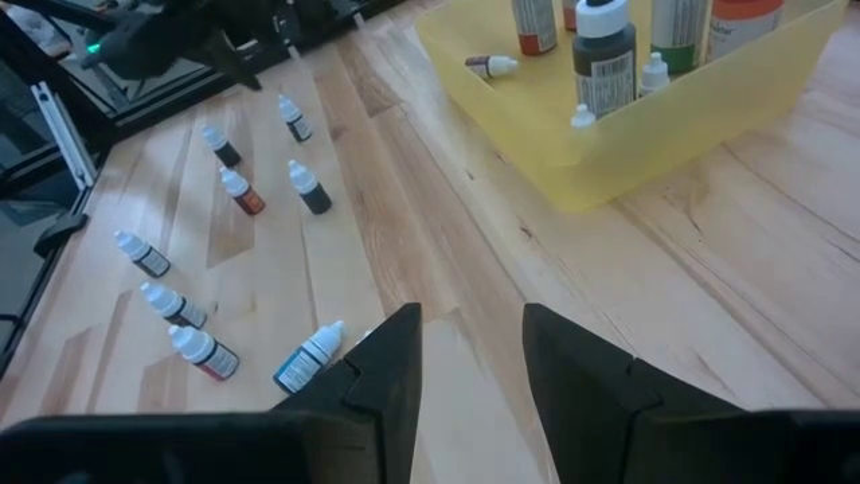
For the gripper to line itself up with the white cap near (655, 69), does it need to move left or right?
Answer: right
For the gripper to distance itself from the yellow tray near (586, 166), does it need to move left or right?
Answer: left
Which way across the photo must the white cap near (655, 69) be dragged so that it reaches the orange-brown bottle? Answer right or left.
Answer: left
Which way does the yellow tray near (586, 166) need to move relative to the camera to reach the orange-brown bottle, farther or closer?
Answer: farther
